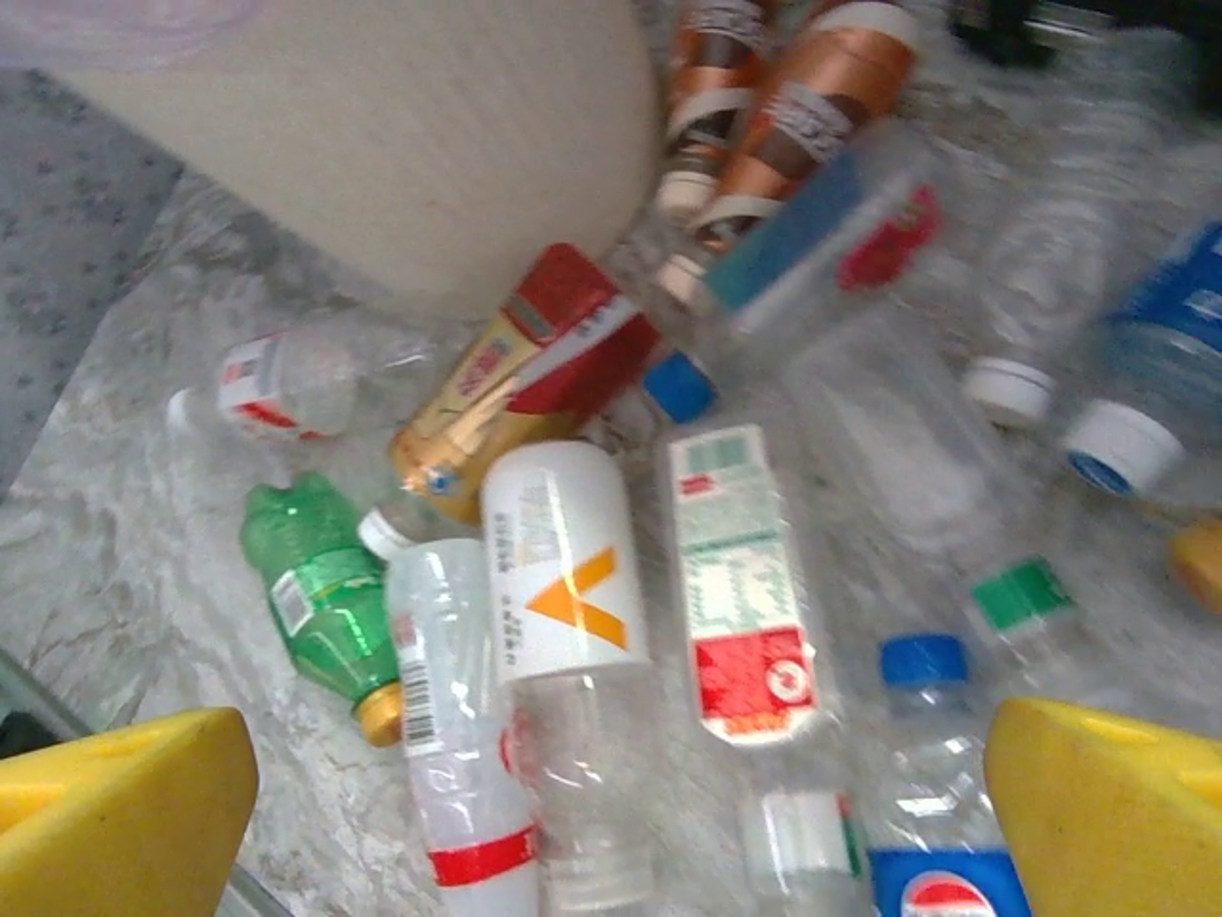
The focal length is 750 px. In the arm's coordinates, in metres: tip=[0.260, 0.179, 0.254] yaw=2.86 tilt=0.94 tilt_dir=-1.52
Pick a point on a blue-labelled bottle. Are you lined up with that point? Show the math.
Blue-labelled bottle: pixel (936, 883)
Going straight down, the gripper lands at: (873, 770)
Error right in the picture ≈ 0.020 m
Error up in the picture ≈ -0.034 m
Picture right, in the arm's axes = (cos(yaw), sin(yaw)) = (cos(2.86), sin(2.86)) = (-0.961, 0.278)
Picture up, in the arm's axes = (-sin(yaw), cos(yaw)) = (-0.278, -0.961)
Move = error right · picture right + error up · picture up = 0.020 · (-0.961, 0.278) + (-0.034) · (-0.278, -0.961) = (-0.010, 0.038) m
New position = tip + move = (0.260, 0.179) + (-0.010, 0.038) = (0.250, 0.217) m
Distance to move = √((-0.010)² + 0.038²) = 0.039 m
Lined up (within 0.02 m)? 0.039 ≥ 0.02, so no
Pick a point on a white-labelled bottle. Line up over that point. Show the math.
White-labelled bottle: pixel (558, 564)
Going straight down, the gripper lands at: (873, 770)
Error right in the picture ≈ -0.103 m
Error up in the picture ≈ 0.080 m
Picture right, in the arm's axes = (cos(yaw), sin(yaw)) = (cos(2.86), sin(2.86)) = (-0.961, 0.278)
Picture up, in the arm's axes = (-sin(yaw), cos(yaw)) = (-0.278, -0.961)
Move = error right · picture right + error up · picture up = -0.103 · (-0.961, 0.278) + 0.080 · (-0.278, -0.961) = (0.077, -0.106) m
New position = tip + move = (0.260, 0.179) + (0.077, -0.106) = (0.337, 0.073) m
Distance to move = √(0.077² + (-0.106)²) = 0.131 m
Already lined up (within 0.02 m)? 0.131 ≥ 0.02, so no
